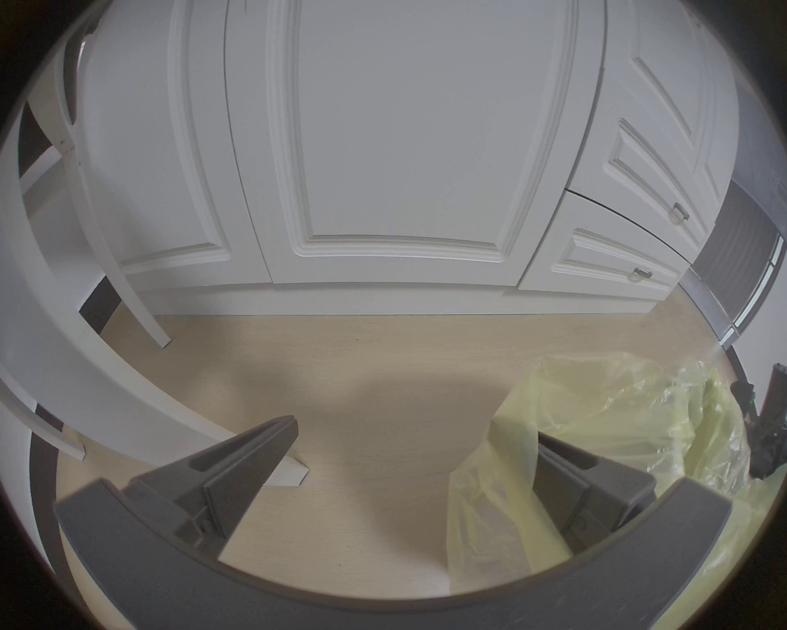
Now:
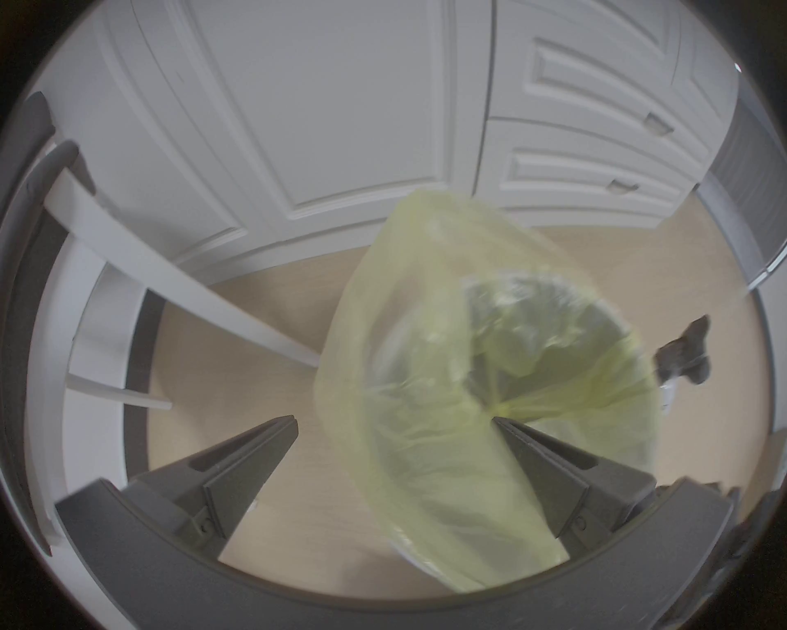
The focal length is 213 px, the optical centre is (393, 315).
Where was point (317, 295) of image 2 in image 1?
[308, 370]
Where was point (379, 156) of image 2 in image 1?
[448, 200]
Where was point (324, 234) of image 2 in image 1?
[335, 289]
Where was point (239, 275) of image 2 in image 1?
[203, 315]
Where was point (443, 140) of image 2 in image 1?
[520, 203]
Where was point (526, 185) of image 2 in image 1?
[571, 270]
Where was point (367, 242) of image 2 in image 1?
[385, 310]
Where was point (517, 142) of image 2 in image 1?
[580, 222]
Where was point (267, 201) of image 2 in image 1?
[274, 218]
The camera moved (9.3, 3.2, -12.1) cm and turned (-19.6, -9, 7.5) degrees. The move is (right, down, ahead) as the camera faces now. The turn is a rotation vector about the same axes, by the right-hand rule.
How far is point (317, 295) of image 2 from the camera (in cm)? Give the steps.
Same point in image 1: (308, 370)
Lens distortion: small
Without the rotation = (308, 370) rotated by (19.6, 9, -7.5) degrees = (350, 303)
Disparity in x = 350 - 317 = 33 px
Pixels from centre = 350 - 393 = -43 px
Depth = (focal length × move right - pixels from centre × move ahead) / disparity = (213 × 9.3 - (-43) × (-12.1)) / 33 = (1980.9 - 520.3) / 33 = 1460.6 / 33 = 44.3 cm
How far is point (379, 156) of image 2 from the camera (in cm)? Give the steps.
Same point in image 1: (448, 200)
Lens distortion: too large to triangulate
Depth ≈ 27.7 cm
